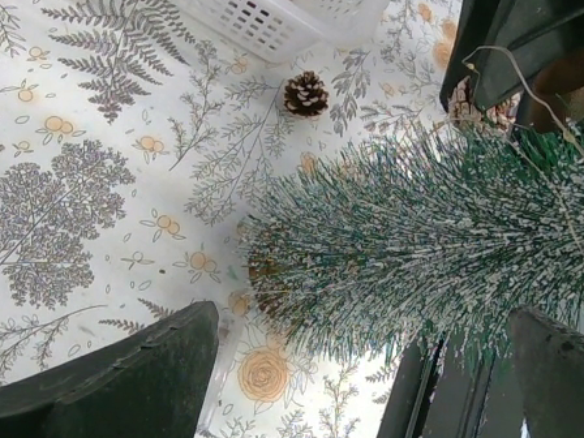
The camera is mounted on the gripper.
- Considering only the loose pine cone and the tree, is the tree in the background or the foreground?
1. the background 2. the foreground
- 2.
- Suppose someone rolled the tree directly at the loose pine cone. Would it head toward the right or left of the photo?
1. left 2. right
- 1.
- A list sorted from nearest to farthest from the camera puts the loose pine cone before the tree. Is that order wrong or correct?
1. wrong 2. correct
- 1.
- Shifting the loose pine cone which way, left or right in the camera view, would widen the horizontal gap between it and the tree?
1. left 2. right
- 1.
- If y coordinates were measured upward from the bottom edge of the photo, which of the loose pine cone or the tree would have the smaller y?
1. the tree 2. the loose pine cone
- 1.
